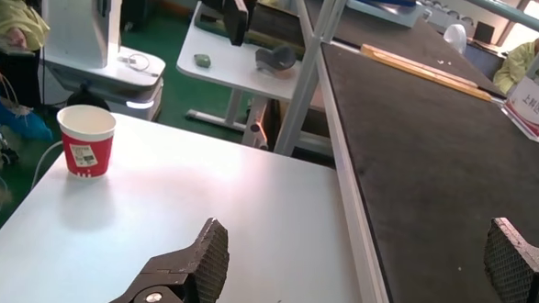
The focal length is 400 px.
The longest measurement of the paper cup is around 126 mm.
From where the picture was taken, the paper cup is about 685 mm away.
